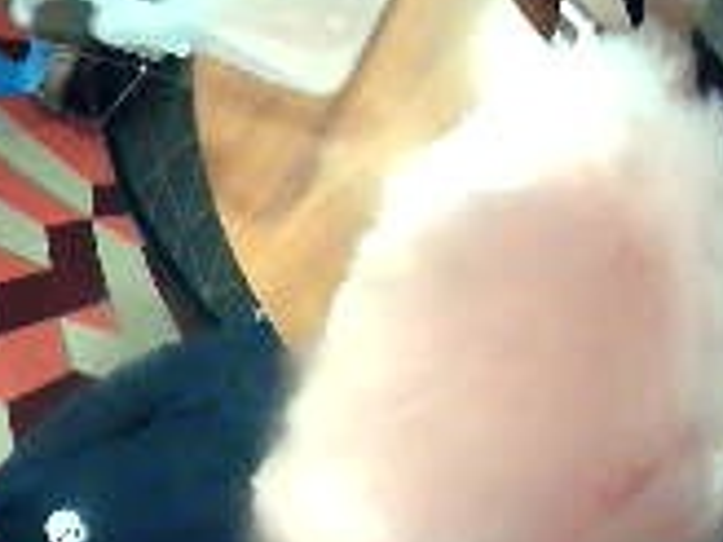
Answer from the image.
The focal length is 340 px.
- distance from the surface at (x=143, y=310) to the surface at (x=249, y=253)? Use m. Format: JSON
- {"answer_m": 1.307}
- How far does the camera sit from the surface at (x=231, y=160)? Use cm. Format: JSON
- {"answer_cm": 28.4}
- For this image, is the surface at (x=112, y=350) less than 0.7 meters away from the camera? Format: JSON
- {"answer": false}
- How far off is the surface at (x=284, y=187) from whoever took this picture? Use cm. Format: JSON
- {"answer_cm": 27.5}
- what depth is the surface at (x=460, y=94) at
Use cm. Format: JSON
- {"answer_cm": 23.1}
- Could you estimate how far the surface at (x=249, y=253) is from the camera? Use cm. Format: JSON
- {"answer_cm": 29.5}
